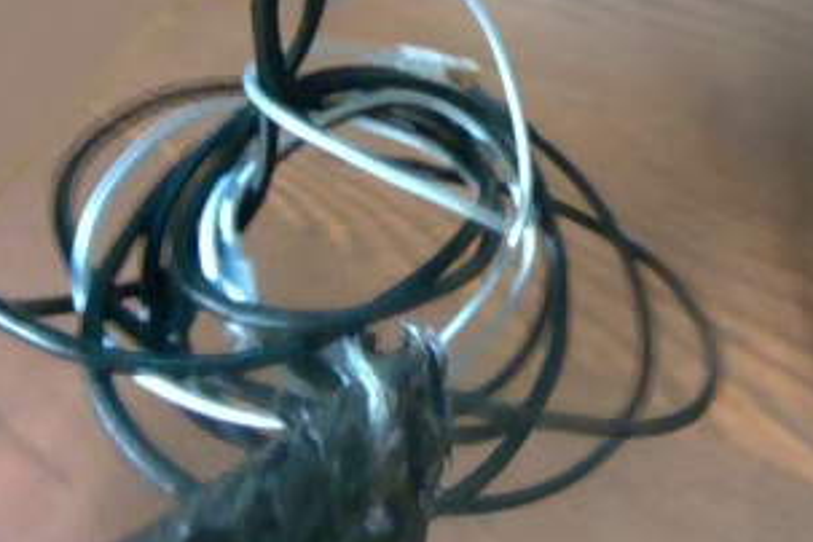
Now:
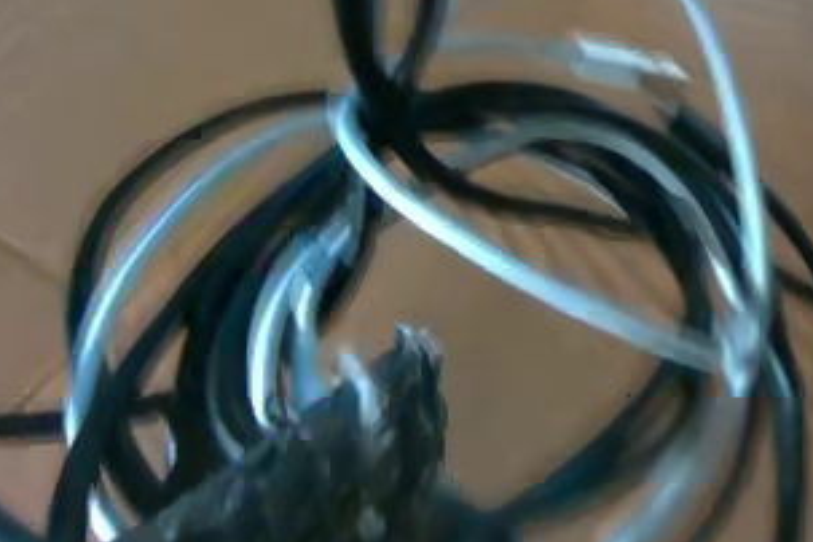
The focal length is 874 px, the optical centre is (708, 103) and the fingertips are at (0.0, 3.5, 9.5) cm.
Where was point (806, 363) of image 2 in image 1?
[578, 278]
